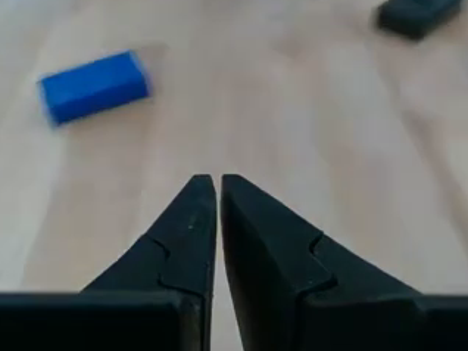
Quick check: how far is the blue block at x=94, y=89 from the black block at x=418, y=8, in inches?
About 8.6 inches.

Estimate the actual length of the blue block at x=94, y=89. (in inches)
About 2.5 inches.

